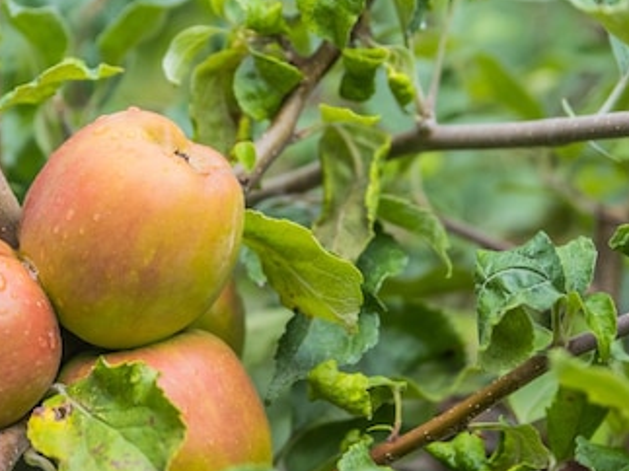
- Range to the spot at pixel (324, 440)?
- 65.2 centimetres.
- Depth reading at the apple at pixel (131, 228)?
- 54.7 centimetres.
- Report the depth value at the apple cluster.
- 55.1 centimetres.
